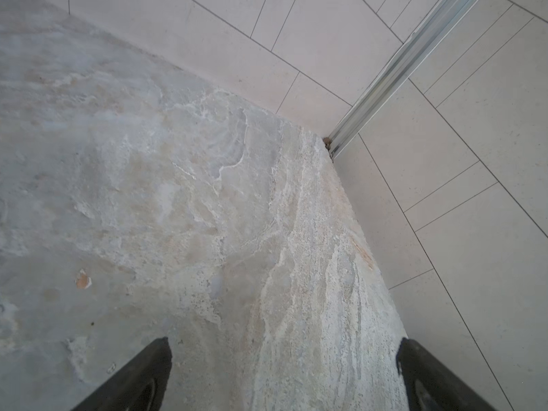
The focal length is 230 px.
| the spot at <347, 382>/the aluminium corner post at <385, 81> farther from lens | the aluminium corner post at <385, 81> |
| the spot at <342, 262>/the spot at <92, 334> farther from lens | the spot at <342, 262> |
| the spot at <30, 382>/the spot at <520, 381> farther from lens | the spot at <520, 381> |
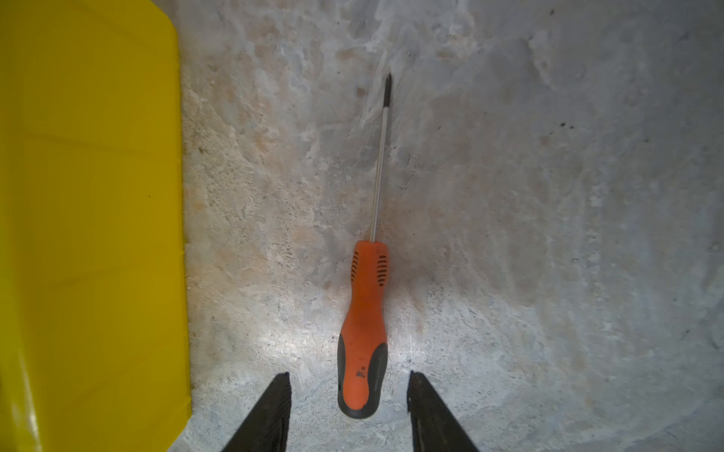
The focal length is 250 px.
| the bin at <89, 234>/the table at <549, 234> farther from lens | the table |
